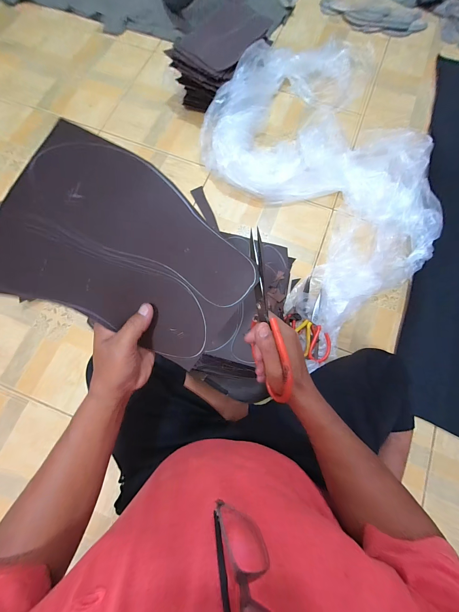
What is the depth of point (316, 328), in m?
0.644
